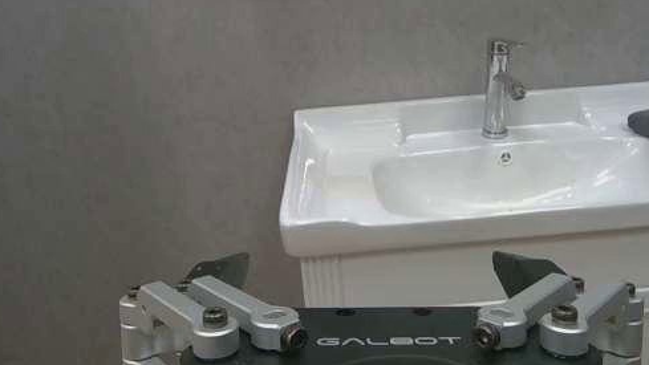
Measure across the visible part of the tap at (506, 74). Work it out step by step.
Real size ~ 19.0 cm
Edges: (502, 136), (509, 40)
Size in the image = sqrt((509 - 502)**2 + (136 - 40)**2) = 96 px
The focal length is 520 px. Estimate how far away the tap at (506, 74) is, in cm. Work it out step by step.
Distance from the camera = focal length * real size / size in the image = 520 * 19.0 / 96 = 102.9 cm
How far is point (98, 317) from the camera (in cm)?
121.0
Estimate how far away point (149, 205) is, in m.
1.127
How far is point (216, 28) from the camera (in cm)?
101.8
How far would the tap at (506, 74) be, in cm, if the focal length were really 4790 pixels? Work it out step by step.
Distance from the camera = focal length * real size / size in the image = 4790 * 19.0 / 96 = 948.0 cm
